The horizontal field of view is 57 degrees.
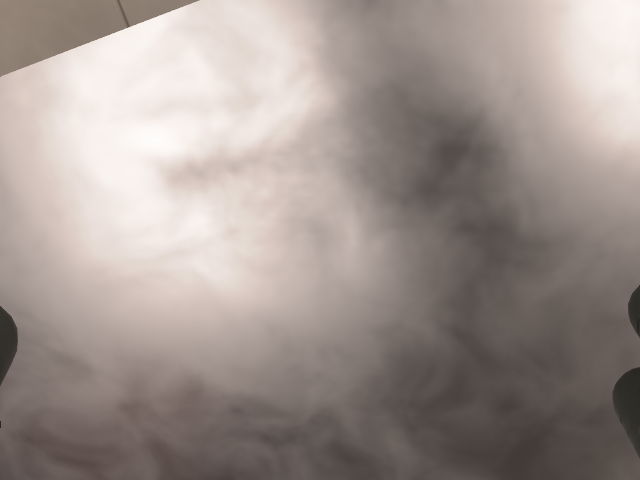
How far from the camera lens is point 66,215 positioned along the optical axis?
0.312 metres

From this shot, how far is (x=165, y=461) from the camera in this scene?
35.5cm

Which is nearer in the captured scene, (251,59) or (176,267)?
(251,59)

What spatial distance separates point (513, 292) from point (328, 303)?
0.095 metres

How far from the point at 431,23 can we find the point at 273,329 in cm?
17.3

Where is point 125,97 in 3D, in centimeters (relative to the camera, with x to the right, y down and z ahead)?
(-9.5, -7.0, 28.8)

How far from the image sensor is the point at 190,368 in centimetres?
33.3

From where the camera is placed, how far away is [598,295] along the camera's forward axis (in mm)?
295

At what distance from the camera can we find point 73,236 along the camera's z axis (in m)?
0.315

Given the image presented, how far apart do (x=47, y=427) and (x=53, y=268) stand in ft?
0.346

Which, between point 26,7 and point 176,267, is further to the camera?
point 26,7

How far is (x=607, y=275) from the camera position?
291mm

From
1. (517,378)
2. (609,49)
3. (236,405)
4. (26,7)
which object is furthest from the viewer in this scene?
(26,7)

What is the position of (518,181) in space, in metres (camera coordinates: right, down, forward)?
(0.095, -0.028, 0.281)

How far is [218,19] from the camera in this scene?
273 mm

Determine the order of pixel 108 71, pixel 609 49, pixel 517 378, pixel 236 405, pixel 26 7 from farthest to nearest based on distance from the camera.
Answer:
1. pixel 26 7
2. pixel 236 405
3. pixel 517 378
4. pixel 108 71
5. pixel 609 49

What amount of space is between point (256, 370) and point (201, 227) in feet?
0.284

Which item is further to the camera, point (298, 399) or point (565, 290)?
point (298, 399)

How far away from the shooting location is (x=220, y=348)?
12.87 inches

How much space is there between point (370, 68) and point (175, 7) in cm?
96.6

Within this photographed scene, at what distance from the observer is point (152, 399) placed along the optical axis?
0.342 m

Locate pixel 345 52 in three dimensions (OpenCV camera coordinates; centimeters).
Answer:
(1.2, -8.6, 27.1)

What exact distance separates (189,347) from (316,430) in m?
0.086
